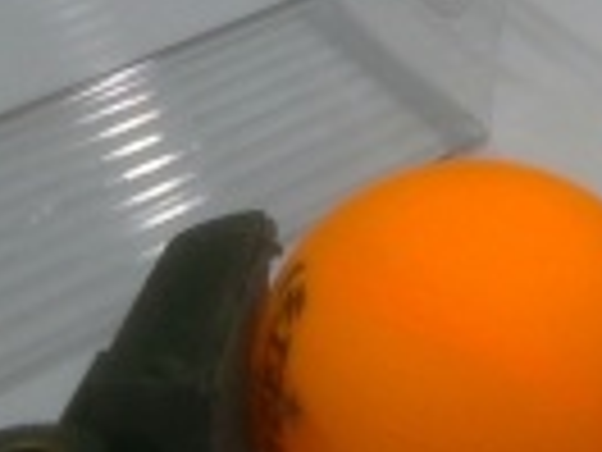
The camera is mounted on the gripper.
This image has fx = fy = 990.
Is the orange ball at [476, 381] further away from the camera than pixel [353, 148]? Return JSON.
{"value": false}
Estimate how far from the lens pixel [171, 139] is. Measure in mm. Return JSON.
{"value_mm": 224}
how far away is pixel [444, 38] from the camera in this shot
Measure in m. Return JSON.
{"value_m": 0.252}
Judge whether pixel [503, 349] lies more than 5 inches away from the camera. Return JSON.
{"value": false}
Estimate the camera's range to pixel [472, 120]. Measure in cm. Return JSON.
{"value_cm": 28.4}
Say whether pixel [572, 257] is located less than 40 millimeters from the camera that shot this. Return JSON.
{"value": false}
